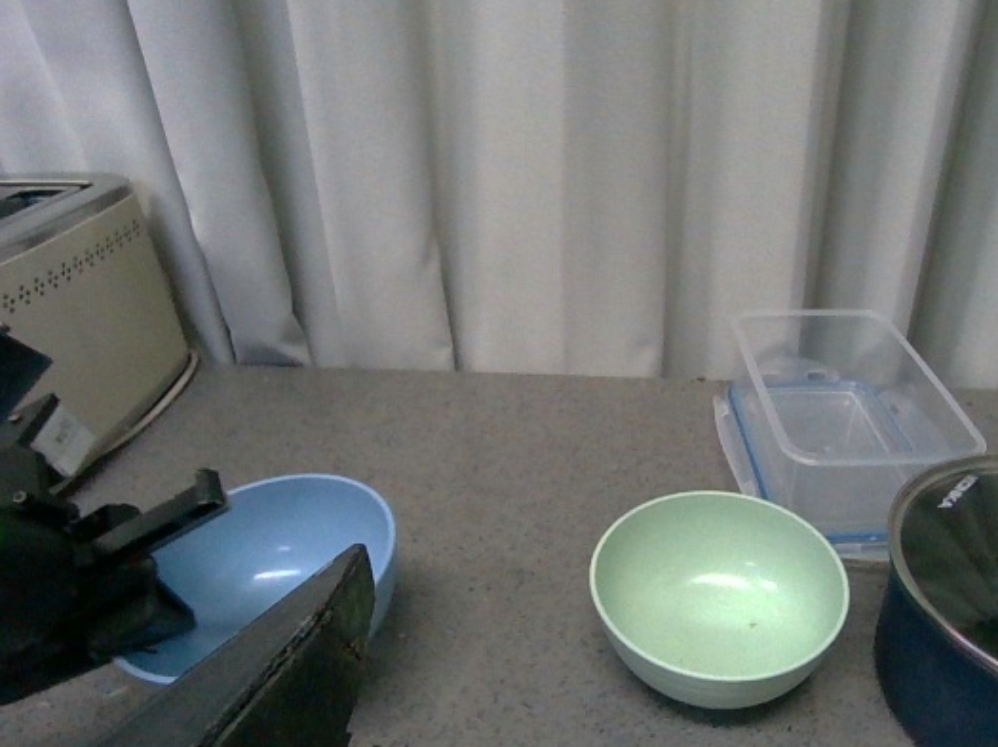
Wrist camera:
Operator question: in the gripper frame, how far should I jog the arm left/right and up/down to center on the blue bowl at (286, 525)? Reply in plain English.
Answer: The in-plane displacement from the gripper axis to the blue bowl at (286, 525) amounts to 19.2 cm left and 20.8 cm down.
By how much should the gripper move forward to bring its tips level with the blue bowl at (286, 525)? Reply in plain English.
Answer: It's 25.5 cm.
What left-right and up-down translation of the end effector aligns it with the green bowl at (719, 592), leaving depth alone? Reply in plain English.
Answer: 5.5 cm right and 25.2 cm down should do it.
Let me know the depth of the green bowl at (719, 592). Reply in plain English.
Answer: Roughly 44.1 cm from the viewpoint.
